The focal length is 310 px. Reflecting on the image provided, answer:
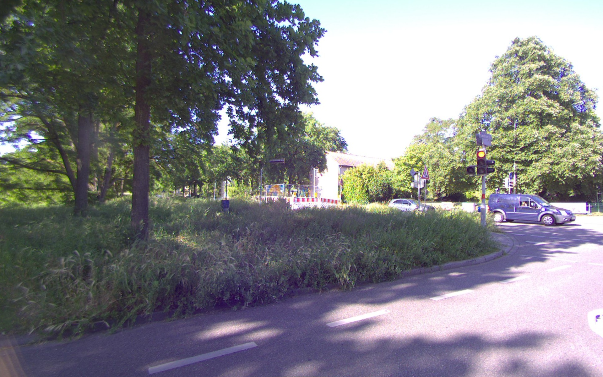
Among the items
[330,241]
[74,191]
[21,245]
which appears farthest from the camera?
[74,191]

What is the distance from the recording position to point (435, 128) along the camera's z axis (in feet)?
175

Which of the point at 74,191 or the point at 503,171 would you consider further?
the point at 503,171

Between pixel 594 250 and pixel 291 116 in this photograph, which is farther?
pixel 594 250

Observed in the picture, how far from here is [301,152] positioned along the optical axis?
3220cm

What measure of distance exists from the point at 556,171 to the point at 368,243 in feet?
91.0

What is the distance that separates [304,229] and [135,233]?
3593 mm

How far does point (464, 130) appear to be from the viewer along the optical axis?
30501 millimetres

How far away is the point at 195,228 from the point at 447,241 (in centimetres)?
628

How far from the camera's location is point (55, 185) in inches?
845

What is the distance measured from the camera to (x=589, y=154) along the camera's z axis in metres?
23.4

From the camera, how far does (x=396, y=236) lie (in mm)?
6721

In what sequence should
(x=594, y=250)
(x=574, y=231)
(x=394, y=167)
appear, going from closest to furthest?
(x=594, y=250)
(x=574, y=231)
(x=394, y=167)

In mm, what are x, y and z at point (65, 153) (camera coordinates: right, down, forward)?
(-17249, -2623, 22378)

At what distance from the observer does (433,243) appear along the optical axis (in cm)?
744

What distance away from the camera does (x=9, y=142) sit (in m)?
19.2

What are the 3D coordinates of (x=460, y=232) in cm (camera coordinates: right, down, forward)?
(407, 105, 802)

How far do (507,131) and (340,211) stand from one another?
1005 inches

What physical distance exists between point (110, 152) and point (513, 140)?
34200mm

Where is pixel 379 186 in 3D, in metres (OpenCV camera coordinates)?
(11.18, -0.67, 45.56)

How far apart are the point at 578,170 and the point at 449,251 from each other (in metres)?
25.0

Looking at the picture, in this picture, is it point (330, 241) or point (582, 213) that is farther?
point (582, 213)

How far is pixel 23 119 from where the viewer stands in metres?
19.7
